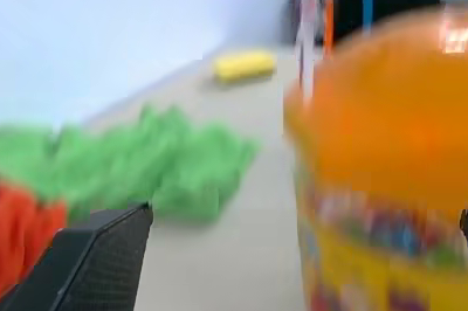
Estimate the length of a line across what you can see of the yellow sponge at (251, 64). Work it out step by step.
Physical span: about 10.4 cm
Endpoints: (214, 71), (274, 61)
Apparent span = sqrt((274 - 214)^2 + (71 - 61)^2) = 61 px
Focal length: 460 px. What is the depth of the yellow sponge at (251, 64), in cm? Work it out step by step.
Depth = focal length * physical span / apparent span = 460 * 10.4 / 61 = 78.4 cm
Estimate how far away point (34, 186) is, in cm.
46.7
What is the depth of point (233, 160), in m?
0.504
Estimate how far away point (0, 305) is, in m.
0.062
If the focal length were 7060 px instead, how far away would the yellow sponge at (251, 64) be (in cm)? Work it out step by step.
Depth = focal length * physical span / apparent span = 7060 * 10.4 / 61 = 1203.7 cm
